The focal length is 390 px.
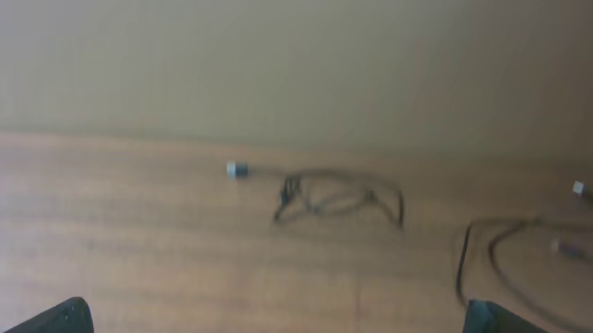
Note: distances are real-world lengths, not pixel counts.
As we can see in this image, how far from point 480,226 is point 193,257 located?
327 mm

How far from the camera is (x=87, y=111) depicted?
0.620 meters

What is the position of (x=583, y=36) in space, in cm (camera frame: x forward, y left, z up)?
(56.4, -40.4, 18.2)

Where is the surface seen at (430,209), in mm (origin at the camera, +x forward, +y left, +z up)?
(490, -166, -53)

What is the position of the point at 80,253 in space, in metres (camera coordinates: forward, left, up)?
(0.372, 0.211, -0.086)

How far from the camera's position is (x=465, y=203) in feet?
1.665

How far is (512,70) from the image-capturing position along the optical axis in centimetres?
58.5

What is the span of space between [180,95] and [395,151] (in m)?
0.354

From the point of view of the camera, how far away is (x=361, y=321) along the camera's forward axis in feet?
1.059

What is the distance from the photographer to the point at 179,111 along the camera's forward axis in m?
0.619

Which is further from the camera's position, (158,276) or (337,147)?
(337,147)

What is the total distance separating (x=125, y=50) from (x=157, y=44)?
52 millimetres

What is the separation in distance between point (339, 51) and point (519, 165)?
33.6 centimetres

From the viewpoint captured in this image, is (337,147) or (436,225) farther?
(337,147)

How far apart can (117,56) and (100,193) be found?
228 millimetres

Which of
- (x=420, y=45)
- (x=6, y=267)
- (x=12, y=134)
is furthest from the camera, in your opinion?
(x=12, y=134)

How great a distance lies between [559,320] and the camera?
0.339 metres

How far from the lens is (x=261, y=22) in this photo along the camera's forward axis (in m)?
0.559

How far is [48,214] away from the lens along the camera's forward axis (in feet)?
1.400

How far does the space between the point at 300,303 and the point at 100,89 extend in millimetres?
474

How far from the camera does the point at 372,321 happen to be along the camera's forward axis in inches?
12.74

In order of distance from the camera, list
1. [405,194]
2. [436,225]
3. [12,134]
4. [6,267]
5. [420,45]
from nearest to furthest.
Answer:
[6,267] → [436,225] → [405,194] → [420,45] → [12,134]

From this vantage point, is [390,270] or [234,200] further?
[234,200]
